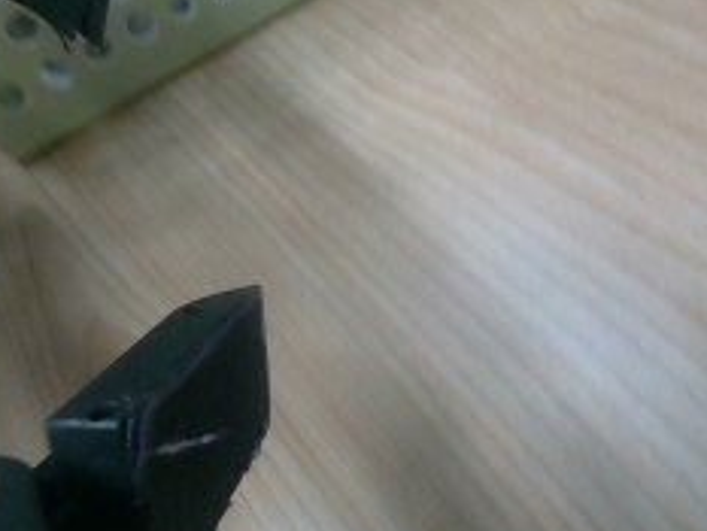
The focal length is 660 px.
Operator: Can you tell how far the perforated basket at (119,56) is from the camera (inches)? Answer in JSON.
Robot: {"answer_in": 9.1}
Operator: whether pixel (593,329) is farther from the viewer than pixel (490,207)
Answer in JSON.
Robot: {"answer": false}
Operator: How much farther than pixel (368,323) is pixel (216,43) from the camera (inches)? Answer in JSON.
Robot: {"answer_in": 3.2}
